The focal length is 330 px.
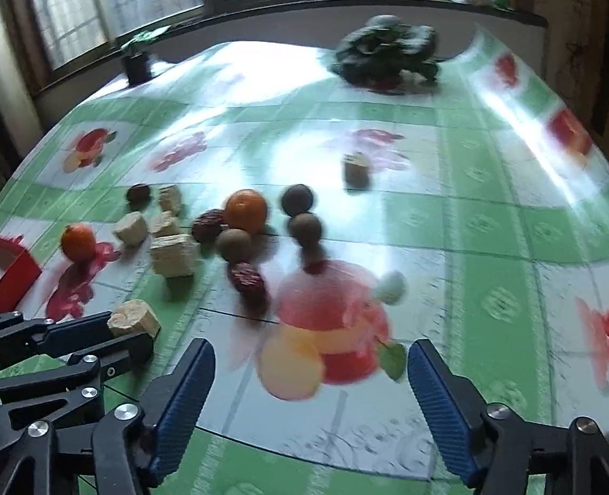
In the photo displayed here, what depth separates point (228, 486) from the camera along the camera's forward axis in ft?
0.380

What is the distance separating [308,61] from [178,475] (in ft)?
1.971

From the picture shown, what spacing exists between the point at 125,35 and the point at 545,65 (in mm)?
1989

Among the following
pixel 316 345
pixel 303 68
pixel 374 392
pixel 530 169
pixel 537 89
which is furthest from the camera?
pixel 303 68

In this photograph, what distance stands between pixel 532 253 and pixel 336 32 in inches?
48.42

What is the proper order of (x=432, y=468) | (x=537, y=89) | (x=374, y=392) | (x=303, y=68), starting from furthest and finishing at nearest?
(x=303, y=68) > (x=537, y=89) > (x=374, y=392) > (x=432, y=468)

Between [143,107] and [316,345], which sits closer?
[316,345]

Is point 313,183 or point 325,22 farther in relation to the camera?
point 325,22

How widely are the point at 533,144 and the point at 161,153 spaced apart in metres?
0.417

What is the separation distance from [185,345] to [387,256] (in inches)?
5.21

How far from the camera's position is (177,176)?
315mm

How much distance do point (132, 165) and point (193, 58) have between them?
1.039 ft

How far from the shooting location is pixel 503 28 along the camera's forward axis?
0.894m

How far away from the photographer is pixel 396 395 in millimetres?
139

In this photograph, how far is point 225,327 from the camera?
180mm

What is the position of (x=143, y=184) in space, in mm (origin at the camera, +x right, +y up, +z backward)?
(-154, 61, -287)

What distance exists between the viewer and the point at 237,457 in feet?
0.414

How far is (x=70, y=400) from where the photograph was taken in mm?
92

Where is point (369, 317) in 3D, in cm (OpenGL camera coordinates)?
(3.5, -3.7, -17.2)

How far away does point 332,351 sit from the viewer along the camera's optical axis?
0.161 meters

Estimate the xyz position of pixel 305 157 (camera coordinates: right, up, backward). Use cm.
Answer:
(0.1, 8.3, -30.1)

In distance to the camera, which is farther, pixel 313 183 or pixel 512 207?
pixel 313 183

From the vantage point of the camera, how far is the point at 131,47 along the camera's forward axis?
1.192 metres
